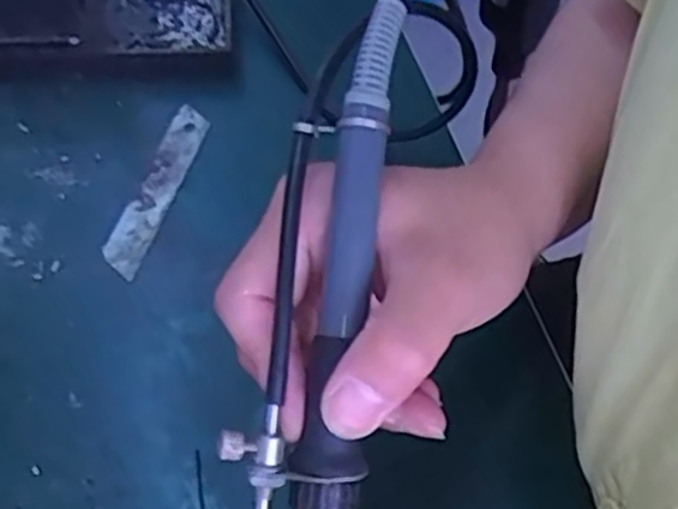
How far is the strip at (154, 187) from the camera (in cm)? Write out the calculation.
Opposite edges: (199, 113), (114, 269)
True size ≈ 8.1 cm
Apparent size = √((199 - 114)² + (269 - 113)²) = 178 px
Focal length ≈ 830 px
Distance = focal length × true size / apparent size = 830 × 8.1 / 178 = 37.8 cm
